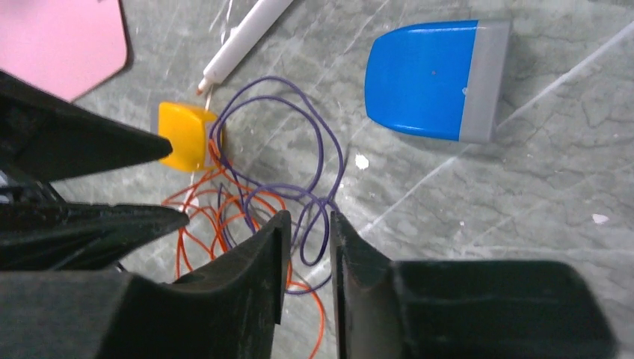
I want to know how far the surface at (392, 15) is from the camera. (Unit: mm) 146 millimeters
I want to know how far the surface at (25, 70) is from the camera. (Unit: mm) 364 millimeters
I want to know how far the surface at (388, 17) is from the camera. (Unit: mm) 147 millimeters
